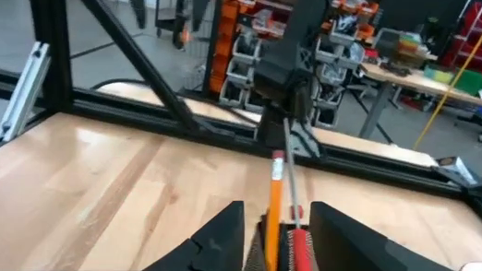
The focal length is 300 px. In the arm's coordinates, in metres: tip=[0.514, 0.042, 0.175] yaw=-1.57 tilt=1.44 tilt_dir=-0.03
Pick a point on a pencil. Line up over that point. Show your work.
Pencil: at (274, 202)
Spot straight below the gripper: below the image
Offset right in the image ≈ 0.016 m
Offset up in the image ≈ 0.073 m
Image right, in the arm's axes = (cos(yaw), sin(yaw)) = (cos(-1.57), sin(-1.57)) = (0.001, -1.000)
Image up, in the arm's axes = (-sin(yaw), cos(yaw)) = (1.000, 0.001)
Move = offset right × image right + offset up × image up = 0.016 × (0.001, -1.000) + 0.073 × (1.000, 0.001) = (0.073, -0.016) m
New position = tip + move = (0.514, 0.042) + (0.073, -0.016) = (0.587, 0.026) m
Length of the move = √(0.073² + (-0.016)²) = 0.075 m
Lined up before the move (within 0.02 m)? 0.075 ≥ 0.02, so no
